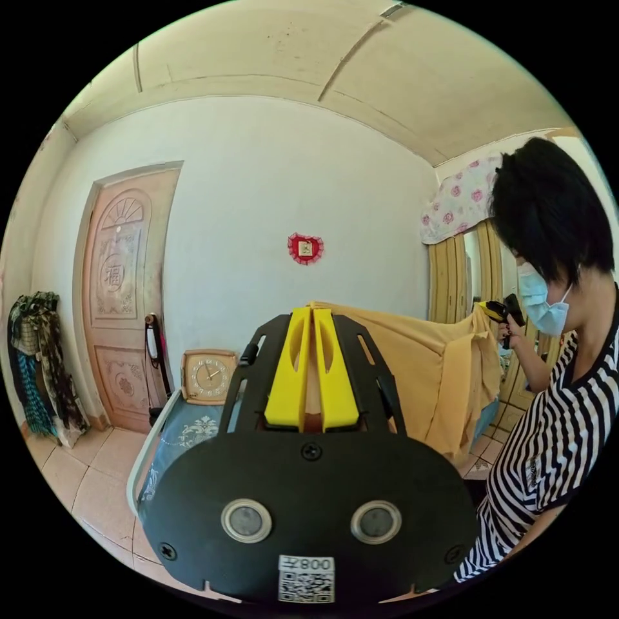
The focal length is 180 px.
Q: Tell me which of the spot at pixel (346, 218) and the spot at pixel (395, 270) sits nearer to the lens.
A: spot at pixel (346, 218)
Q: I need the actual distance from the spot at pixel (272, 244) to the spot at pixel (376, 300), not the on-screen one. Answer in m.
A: 1.06
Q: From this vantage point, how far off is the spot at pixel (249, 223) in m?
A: 1.21
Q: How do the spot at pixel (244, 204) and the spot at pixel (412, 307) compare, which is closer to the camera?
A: spot at pixel (244, 204)
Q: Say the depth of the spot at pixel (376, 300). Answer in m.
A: 1.66
